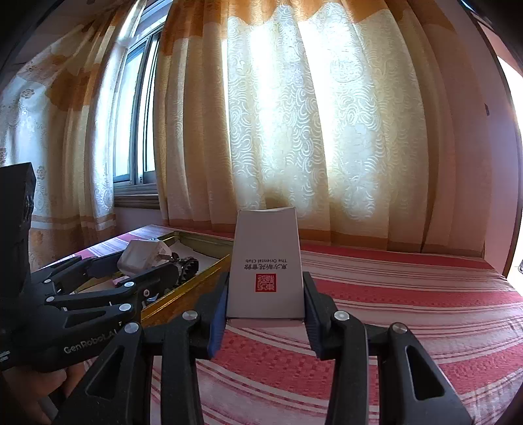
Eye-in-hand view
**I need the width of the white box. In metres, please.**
0.040 meters

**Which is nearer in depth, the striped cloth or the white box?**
the white box

